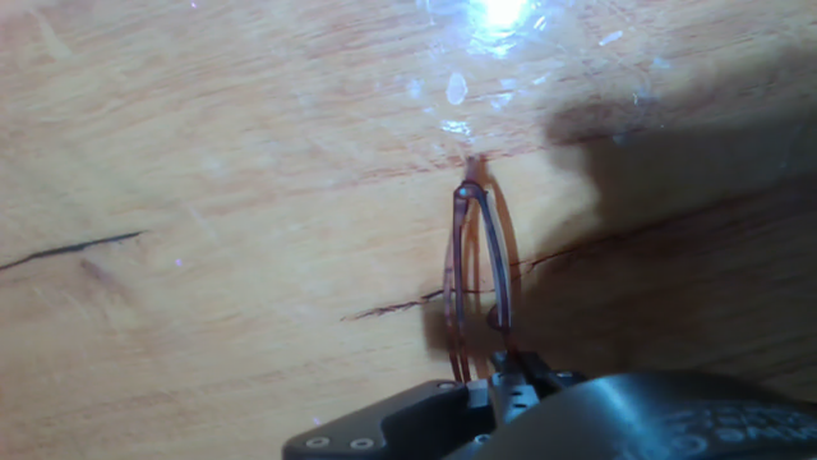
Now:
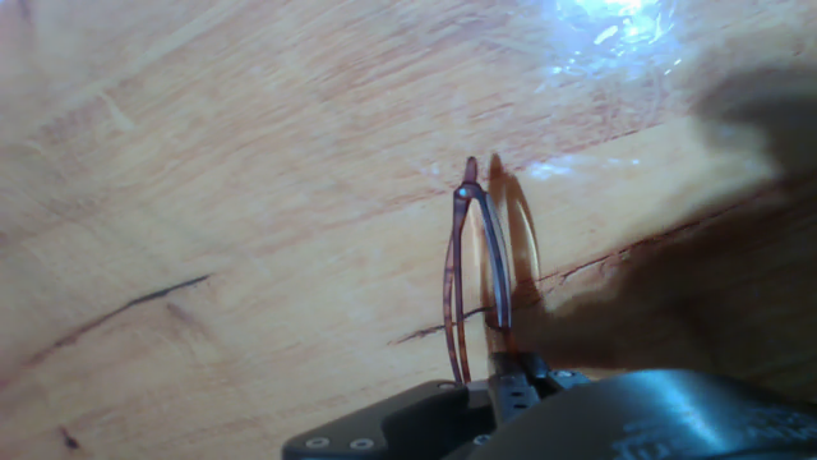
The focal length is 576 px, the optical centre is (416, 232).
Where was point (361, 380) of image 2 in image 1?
[306, 356]
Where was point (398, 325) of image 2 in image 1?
[356, 301]
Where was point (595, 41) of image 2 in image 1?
[600, 42]
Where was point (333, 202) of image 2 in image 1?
[304, 167]
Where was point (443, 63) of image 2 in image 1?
[447, 39]
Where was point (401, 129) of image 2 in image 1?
[392, 100]
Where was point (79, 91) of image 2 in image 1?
out of view
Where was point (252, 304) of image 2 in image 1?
[189, 268]
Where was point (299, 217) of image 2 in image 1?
[262, 179]
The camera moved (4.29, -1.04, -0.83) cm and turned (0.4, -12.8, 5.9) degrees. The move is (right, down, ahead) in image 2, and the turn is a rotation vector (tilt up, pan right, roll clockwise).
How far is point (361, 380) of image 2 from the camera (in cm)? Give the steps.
Match in image 1: (306, 356)
Lens distortion: small
Corrected for the turn = (306, 356) rotated by (-0.4, 12.8, -5.9) degrees = (449, 362)
Parallax in x = 449 - 361 = 88 px
Pixels from centre = 449 - 416 = 33 px
Depth = (focal length * move right - pixels from centre * move ahead) / parallax = (576 * 4.29 - 33 * (-0.83)) / 88 = (2471.04 - (-27.39)) / 88 = 2498.43 / 88 = 28.4 cm
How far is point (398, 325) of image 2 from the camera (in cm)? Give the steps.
Match in image 1: (356, 301)
Lens distortion: small
Corrected for the turn = (356, 301) rotated by (-0.4, 12.8, -5.9) degrees = (493, 304)
Parallax in x = 493 - 398 = 95 px
Pixels from centre = 493 - 416 = 77 px
Depth = (focal length * move right - pixels from centre * move ahead) / parallax = (576 * 4.29 - 77 * (-0.83)) / 95 = (2471.04 - (-63.91)) / 95 = 2534.95 / 95 = 26.7 cm
